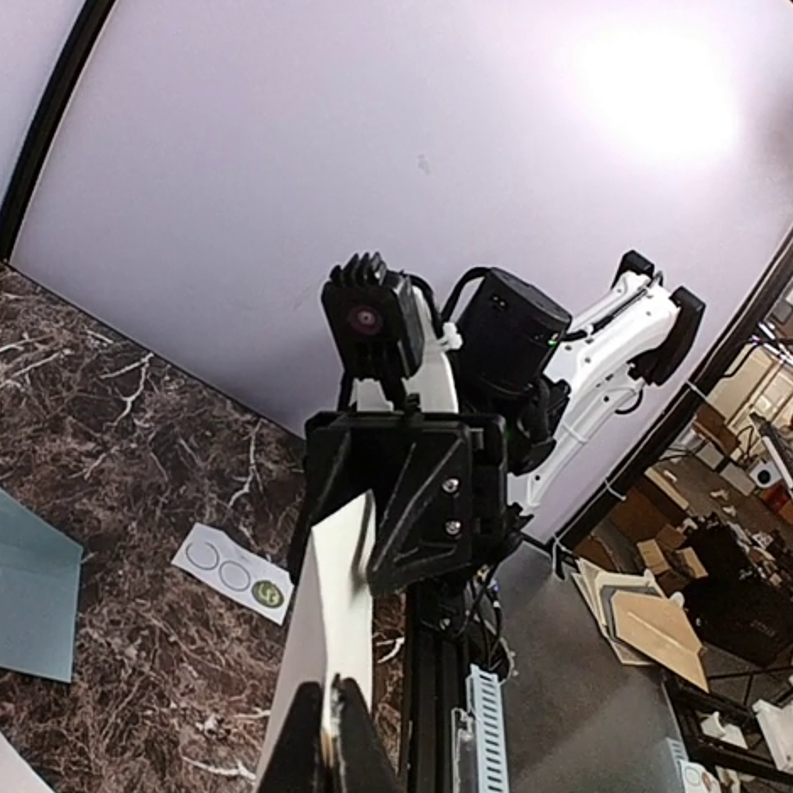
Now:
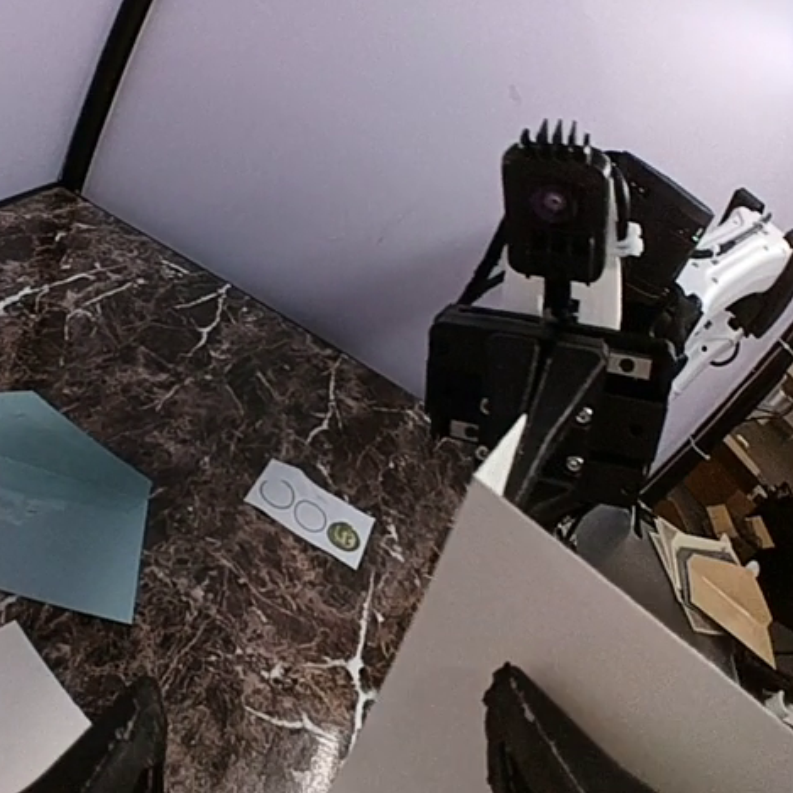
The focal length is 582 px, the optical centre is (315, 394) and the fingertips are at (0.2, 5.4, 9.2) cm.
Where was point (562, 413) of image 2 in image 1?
[420, 486]
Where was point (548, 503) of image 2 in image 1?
[428, 561]
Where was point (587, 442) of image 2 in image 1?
[458, 507]
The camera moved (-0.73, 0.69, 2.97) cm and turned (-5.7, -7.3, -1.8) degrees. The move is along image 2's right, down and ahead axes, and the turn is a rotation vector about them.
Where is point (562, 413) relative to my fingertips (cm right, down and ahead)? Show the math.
In image 1: (420, 486)
Lens distortion: too large to triangulate
Depth: about 17.8 cm
Right of the camera: about 8.1 cm
Down from the camera: about 0.6 cm
From the fingertips = (right, down, depth) - fingertips = (8.1, 0.6, 17.8) - (0.2, 5.4, 9.2) = (7.9, -4.8, 8.6) cm
Would the fingertips close on that exact spot? no
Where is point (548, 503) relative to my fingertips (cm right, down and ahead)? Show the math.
In image 1: (428, 561)
Lens distortion: too large to triangulate
Depth: about 19.3 cm
Right of the camera: about 8.3 cm
Down from the camera: about 3.8 cm
From the fingertips = (right, down, depth) - fingertips = (8.3, 3.8, 19.3) - (0.2, 5.4, 9.2) = (8.1, -1.6, 10.1) cm
Would the fingertips close on that exact spot? no
